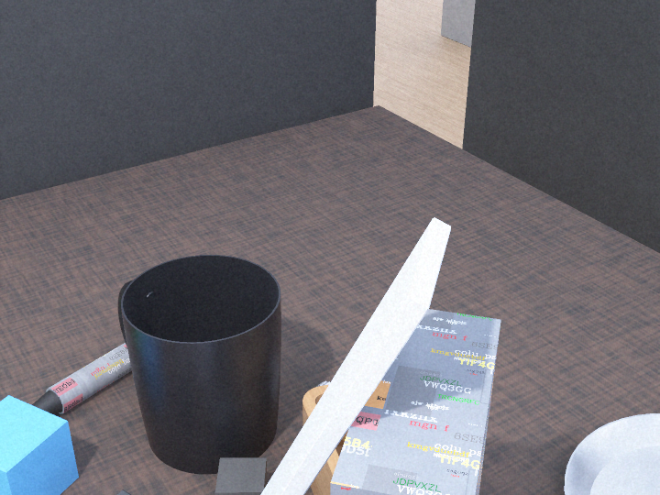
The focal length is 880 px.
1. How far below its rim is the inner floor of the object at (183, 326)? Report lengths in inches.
4 inches
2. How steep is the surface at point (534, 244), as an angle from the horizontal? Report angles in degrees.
0 degrees
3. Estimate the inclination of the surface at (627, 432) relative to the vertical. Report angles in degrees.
50 degrees
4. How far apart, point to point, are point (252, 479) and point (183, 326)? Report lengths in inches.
5 inches
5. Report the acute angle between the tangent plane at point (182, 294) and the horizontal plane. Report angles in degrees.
89 degrees
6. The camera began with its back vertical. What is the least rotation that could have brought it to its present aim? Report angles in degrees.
31 degrees
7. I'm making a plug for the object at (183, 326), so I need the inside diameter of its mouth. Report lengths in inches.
3 inches
